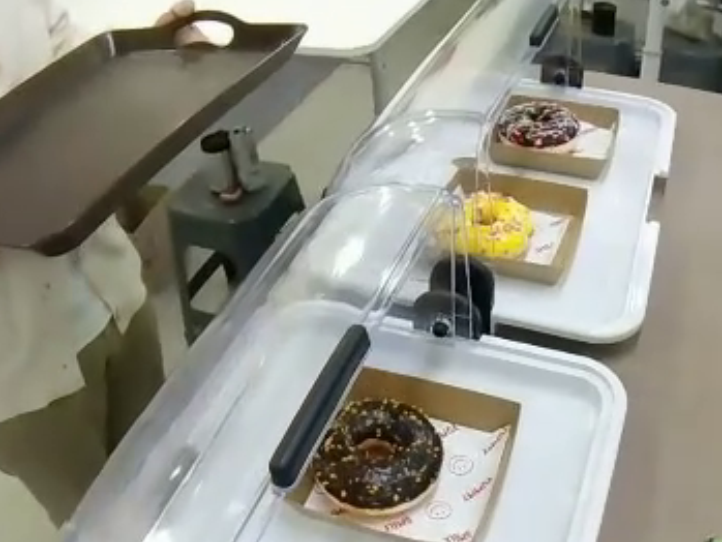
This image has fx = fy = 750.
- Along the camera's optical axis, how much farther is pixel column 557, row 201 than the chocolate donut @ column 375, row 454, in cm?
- 23.6 cm
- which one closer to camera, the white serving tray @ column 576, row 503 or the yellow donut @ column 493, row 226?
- the white serving tray
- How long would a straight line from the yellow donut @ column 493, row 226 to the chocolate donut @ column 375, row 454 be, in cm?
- 27.0 cm
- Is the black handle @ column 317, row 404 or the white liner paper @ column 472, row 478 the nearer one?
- the black handle
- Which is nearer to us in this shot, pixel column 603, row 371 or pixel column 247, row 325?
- pixel column 247, row 325
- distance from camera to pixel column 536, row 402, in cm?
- 55.6 cm
